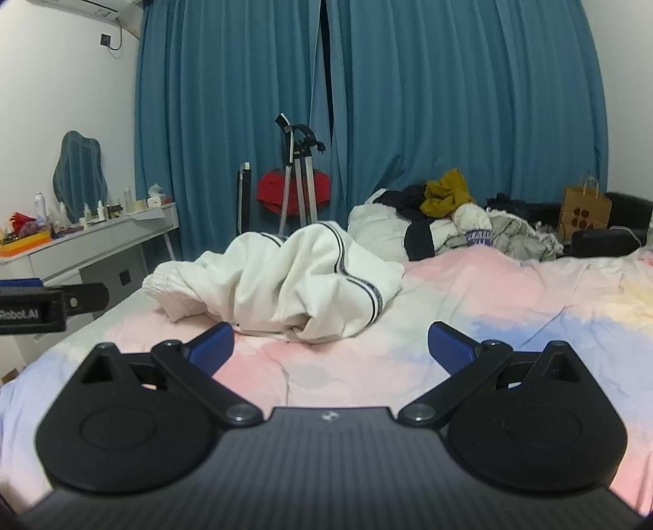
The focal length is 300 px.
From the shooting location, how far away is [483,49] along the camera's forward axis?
1.357 m

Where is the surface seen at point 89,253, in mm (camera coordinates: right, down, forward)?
(-1185, -6, 1132)

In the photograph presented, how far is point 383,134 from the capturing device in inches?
63.86

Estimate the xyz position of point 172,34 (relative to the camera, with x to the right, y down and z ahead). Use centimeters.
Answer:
(-106.6, -145.9, 140.2)

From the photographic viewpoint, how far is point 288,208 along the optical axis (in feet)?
5.551

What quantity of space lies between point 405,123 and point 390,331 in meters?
1.439

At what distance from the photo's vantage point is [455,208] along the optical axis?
125.1cm

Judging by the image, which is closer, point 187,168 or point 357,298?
point 357,298

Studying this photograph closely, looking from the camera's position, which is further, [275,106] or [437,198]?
[275,106]

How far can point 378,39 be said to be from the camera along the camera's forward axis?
1.440 meters

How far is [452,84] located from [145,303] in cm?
180.4

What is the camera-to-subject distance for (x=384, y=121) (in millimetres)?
1600

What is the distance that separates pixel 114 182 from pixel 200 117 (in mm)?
693

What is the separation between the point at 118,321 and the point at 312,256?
1.443ft

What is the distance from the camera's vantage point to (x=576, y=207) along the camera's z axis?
1.317 metres

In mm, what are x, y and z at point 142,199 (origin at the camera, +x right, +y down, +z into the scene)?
(-1257, -367, 1704)

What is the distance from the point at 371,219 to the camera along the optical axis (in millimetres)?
1408

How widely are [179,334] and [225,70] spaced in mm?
1705

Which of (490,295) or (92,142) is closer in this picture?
(490,295)

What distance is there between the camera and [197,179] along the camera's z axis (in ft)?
5.770

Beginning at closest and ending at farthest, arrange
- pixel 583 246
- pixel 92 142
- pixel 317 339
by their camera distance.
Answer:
pixel 317 339 → pixel 583 246 → pixel 92 142

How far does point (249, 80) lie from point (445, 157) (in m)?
1.256

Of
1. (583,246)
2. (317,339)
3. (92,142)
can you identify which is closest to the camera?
(317,339)
